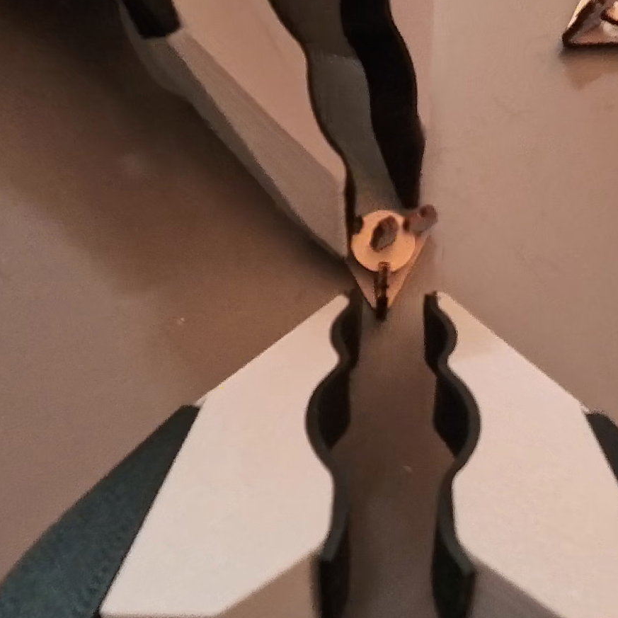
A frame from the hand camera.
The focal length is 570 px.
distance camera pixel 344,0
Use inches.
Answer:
It's about 5.4 in away.
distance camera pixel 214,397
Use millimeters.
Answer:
Close to 99 mm.
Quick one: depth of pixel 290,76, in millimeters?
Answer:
It's roughly 121 mm from the lens.
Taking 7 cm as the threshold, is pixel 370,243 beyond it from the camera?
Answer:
yes
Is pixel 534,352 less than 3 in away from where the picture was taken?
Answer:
no
